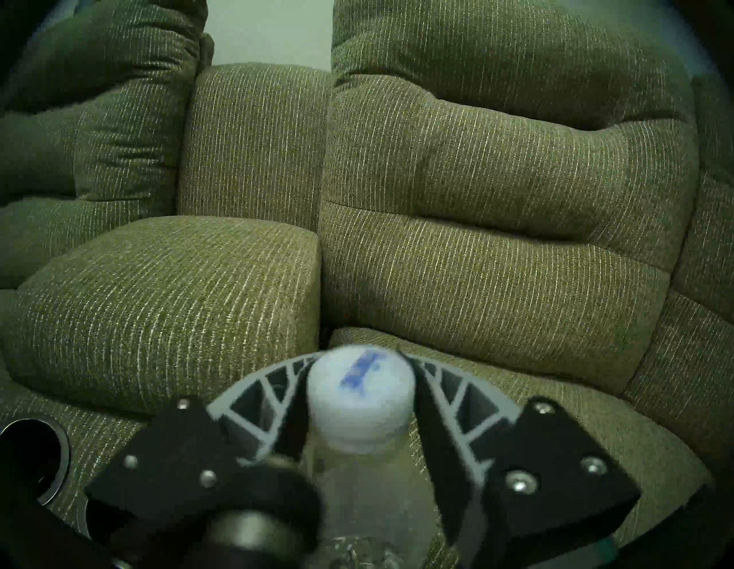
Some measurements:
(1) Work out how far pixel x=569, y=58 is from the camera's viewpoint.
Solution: 342 mm from the camera.
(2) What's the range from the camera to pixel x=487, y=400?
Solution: I'd estimate 81 mm.
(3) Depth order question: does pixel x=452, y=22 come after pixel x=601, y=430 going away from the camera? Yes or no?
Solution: Yes.
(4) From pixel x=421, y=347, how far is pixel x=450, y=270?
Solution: approx 132 mm
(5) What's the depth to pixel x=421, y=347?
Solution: Around 448 mm.
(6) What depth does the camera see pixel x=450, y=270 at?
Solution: Its depth is about 423 mm.
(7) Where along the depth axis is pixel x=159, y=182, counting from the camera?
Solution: Approximately 468 mm.
